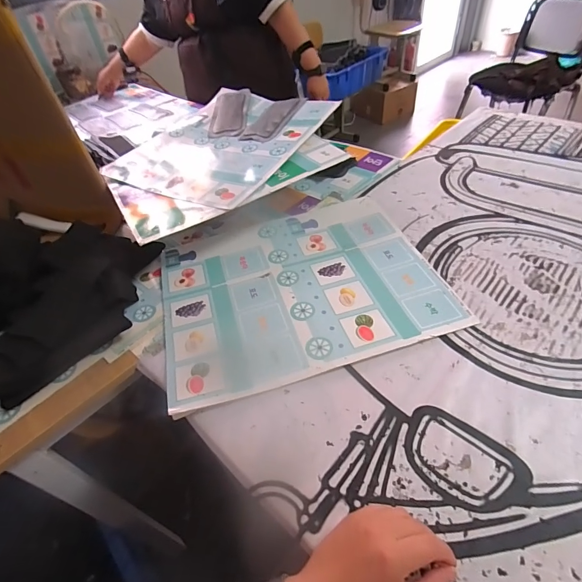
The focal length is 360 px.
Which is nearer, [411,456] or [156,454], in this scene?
[411,456]

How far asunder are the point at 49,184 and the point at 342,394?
0.77 m

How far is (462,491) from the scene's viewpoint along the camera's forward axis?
0.40 m

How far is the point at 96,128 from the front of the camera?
125.0 centimetres

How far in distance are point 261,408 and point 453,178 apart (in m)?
0.71

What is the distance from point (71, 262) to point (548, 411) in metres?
0.77

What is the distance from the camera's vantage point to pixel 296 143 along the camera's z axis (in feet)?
2.65

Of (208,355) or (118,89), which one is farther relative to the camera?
(118,89)

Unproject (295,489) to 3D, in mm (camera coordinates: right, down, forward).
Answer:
(6, 227, 410)

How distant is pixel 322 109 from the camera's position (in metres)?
0.90

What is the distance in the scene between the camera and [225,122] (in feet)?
3.06

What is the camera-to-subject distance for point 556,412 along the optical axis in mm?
454

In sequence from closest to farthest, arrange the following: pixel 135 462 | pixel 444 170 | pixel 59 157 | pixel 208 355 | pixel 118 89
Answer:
pixel 208 355 < pixel 59 157 < pixel 444 170 < pixel 135 462 < pixel 118 89

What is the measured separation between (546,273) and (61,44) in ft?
6.50

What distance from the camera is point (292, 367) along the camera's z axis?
20.38 inches

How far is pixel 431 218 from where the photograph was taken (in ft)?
2.46

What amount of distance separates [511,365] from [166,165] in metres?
0.79

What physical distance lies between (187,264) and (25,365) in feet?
1.00

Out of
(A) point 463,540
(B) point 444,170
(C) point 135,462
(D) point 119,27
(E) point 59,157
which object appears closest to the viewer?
(A) point 463,540

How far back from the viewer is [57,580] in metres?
0.93

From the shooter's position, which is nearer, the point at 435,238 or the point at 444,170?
the point at 435,238

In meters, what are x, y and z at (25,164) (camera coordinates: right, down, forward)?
(-0.578, -0.276, 0.775)

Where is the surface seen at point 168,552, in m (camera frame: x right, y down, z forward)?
(-0.342, 0.729, 1.000)
